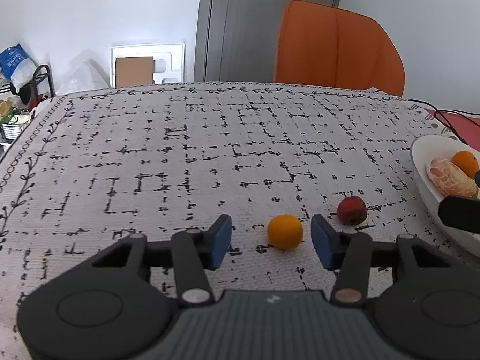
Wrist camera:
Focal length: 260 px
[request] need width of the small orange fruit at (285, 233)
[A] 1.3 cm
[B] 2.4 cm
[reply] B
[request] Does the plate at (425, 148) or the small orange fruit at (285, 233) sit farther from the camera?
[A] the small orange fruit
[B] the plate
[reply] B
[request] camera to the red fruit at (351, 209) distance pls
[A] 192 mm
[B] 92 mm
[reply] A
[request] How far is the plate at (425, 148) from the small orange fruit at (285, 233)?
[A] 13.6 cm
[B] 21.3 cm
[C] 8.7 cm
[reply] B
